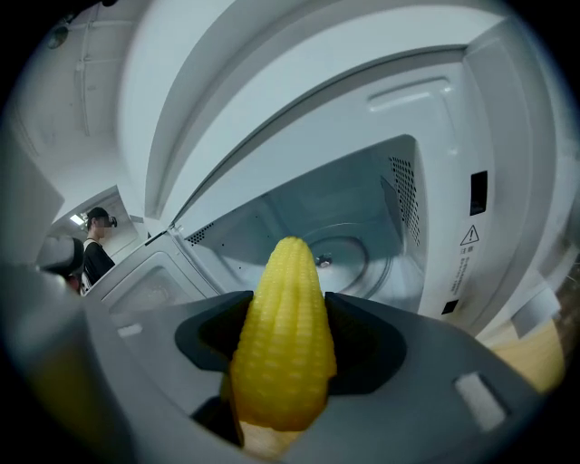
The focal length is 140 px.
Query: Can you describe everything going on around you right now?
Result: A yellow corn cob is held between dark gripper pads in front of an open white microwave, which looks empty inside. In the background on the left, a person in a dark cap and dark top stands in a pale room. Something pale yellow is partly visible at the lower right.
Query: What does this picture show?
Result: A gripper is holding a yellow corn cob in front of an open, white microwave.
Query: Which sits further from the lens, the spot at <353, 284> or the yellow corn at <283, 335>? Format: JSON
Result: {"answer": "spot at <353, 284>"}
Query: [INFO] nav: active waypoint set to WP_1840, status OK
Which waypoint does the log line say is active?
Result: WP_1840
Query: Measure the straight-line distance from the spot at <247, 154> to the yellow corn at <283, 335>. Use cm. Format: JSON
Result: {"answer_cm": 9.9}
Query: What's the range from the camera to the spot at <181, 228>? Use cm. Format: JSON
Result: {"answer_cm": 16.6}
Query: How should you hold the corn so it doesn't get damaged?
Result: Grip it gently but firmly around its sides.
